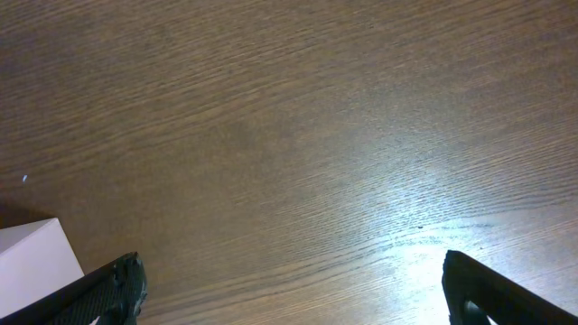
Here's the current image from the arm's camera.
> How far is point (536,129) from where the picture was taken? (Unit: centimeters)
25.0
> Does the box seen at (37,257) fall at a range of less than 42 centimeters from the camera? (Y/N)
Y
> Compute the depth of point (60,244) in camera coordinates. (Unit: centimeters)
23.8
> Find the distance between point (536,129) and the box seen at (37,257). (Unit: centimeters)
41.2
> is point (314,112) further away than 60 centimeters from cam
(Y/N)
N
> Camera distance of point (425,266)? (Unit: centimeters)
28.0
